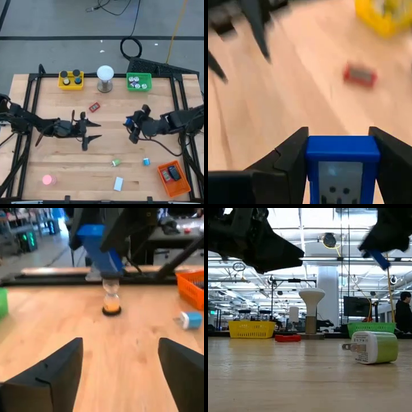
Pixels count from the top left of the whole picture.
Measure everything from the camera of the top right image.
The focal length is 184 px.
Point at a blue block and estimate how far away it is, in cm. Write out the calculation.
Pixel: (343, 169)
Endpoints: (307, 169), (376, 169)
Span in pixels = 376 - 307 = 69 px
Real span ≈ 3.2 cm
Distance = focal length × real span / span in pixels = 184 × 3.2 / 69 = 8.5 cm
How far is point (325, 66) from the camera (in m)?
0.404
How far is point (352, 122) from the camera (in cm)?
32.5
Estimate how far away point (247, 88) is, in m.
0.375
